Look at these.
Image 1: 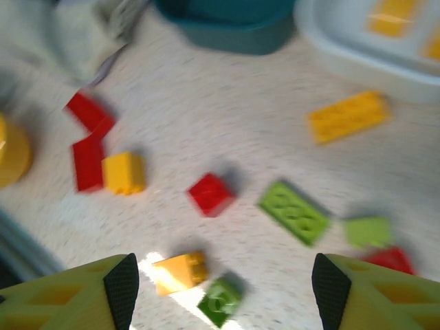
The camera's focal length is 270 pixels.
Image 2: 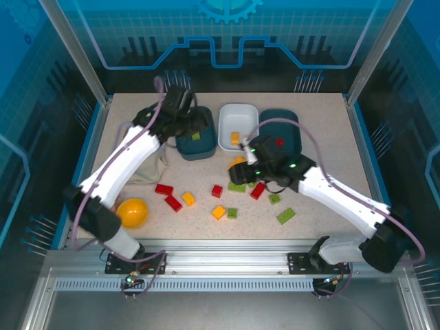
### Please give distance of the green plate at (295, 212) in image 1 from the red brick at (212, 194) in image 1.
8.0 cm or so.

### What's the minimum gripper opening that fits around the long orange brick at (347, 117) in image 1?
Best guess: 3.3 cm.

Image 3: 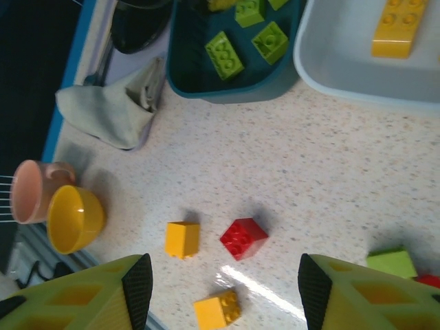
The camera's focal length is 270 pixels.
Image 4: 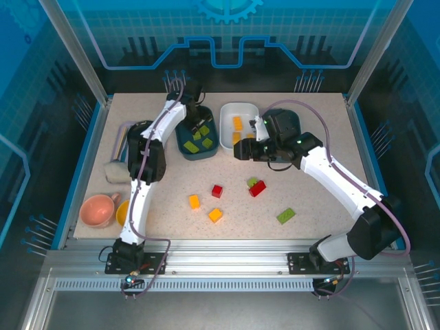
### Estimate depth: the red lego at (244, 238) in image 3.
It's about 27.6 cm away.

